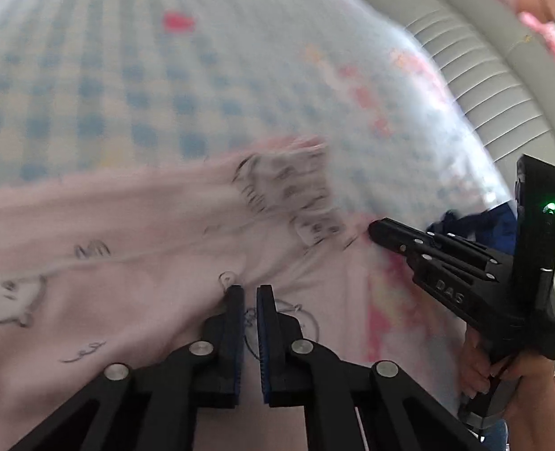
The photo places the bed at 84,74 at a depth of 10.7 centimeters.
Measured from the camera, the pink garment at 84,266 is 8.0 centimeters away.
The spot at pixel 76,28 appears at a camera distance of 11.3 centimeters.
